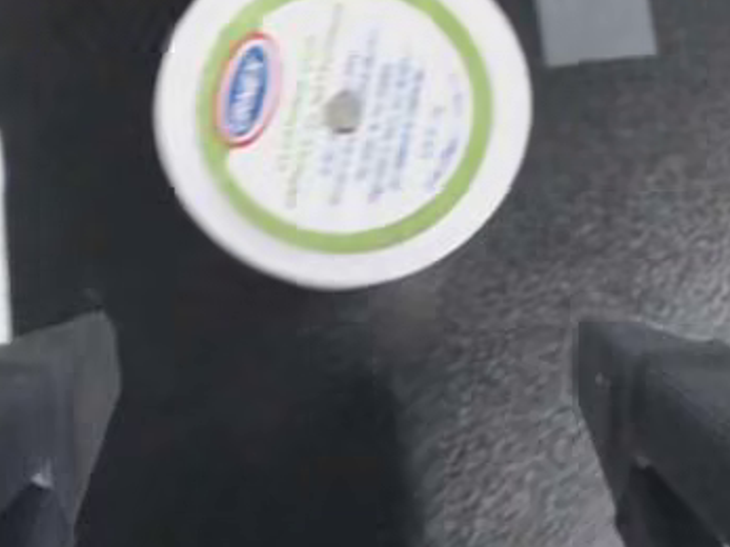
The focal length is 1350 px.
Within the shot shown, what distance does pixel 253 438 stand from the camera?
20.7 centimetres

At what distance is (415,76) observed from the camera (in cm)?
20.2

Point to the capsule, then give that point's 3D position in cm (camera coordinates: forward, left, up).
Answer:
(343, 106), at (20.2, 0.3, 2.5)

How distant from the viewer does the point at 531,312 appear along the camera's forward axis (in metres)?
0.211

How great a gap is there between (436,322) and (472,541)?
3.4 centimetres

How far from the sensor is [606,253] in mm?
213

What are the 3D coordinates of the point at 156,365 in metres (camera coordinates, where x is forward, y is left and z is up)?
(0.208, 0.032, -0.014)

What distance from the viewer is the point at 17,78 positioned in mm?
215

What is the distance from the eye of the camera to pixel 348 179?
0.200 m

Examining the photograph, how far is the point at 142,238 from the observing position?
0.211 m

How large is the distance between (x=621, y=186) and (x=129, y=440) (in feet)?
0.286

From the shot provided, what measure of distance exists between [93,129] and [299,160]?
0.122 feet

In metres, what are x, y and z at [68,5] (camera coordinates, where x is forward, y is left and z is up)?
(0.218, 0.048, 0.044)

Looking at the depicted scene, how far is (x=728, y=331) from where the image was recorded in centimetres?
21.3

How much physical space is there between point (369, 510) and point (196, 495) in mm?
26
